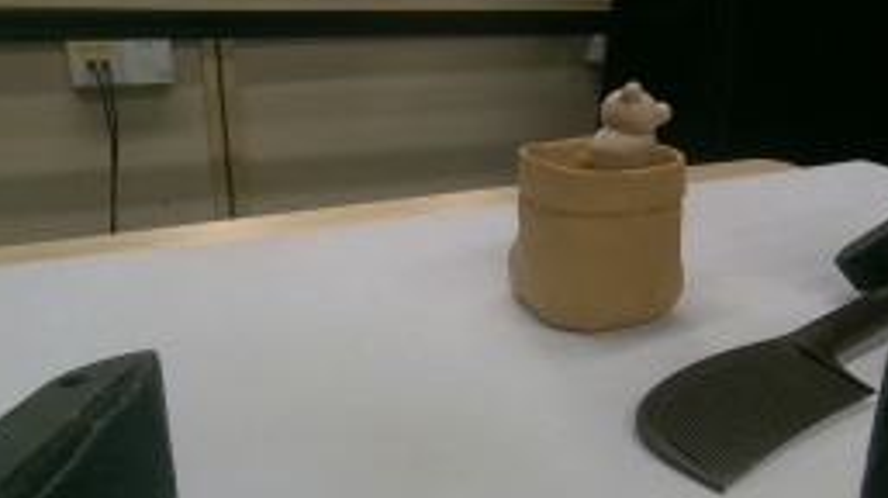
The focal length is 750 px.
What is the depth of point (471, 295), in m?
0.387
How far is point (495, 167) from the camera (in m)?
1.730
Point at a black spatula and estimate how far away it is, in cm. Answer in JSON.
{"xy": [751, 395], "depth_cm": 29.8}
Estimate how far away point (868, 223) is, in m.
0.518
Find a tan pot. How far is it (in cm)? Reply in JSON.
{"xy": [596, 278], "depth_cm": 34.1}
